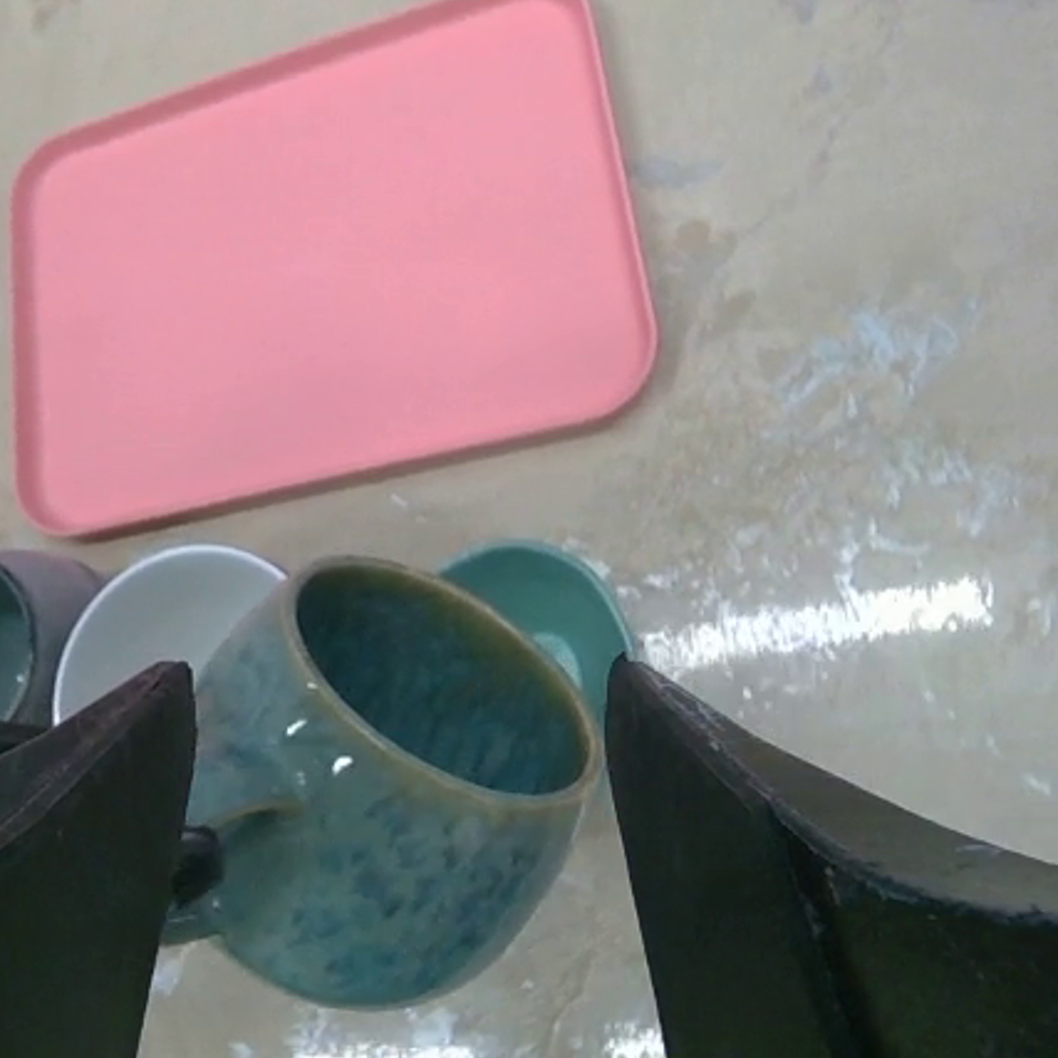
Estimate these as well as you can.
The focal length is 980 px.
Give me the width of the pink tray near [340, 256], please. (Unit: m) 0.309 metres
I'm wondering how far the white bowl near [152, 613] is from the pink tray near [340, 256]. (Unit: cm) 19.1 centimetres
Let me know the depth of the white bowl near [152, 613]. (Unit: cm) 37.6 centimetres
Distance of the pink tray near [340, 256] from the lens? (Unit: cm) 45.1 centimetres
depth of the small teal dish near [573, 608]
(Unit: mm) 351 millimetres
